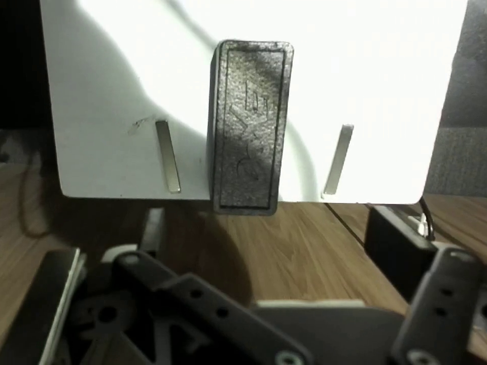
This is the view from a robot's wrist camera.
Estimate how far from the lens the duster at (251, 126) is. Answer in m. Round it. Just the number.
0.27
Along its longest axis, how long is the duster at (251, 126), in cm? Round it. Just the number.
13
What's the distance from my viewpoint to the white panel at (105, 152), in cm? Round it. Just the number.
31
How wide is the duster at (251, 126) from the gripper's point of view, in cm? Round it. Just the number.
6
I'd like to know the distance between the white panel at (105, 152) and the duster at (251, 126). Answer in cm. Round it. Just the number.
12
